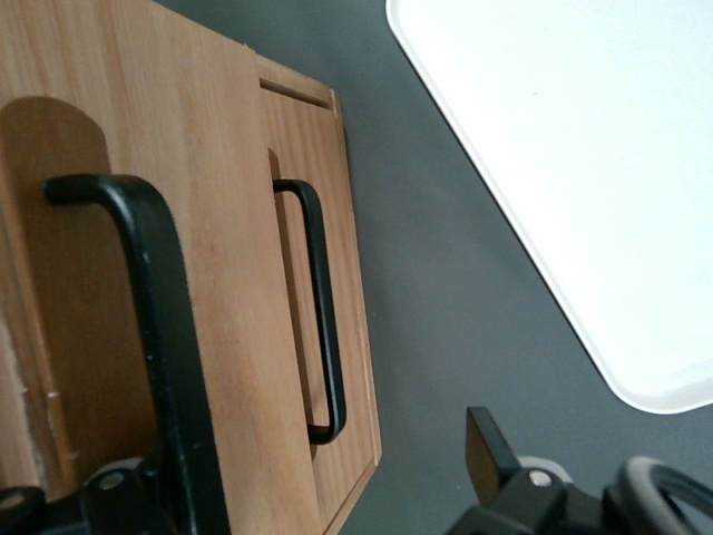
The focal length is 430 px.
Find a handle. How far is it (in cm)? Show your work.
Location: (137, 208)
Edges: (95, 175), (222, 489)
Apparent size = sqrt((222 - 95)^2 + (489 - 175)^2) = 339 px
Physical size ≈ 9.5 cm
Distance = focal length * physical size / apparent size = 430 * 9.5 / 339 = 12.1 cm
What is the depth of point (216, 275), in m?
0.19
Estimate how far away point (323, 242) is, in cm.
25.9
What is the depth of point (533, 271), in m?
0.33
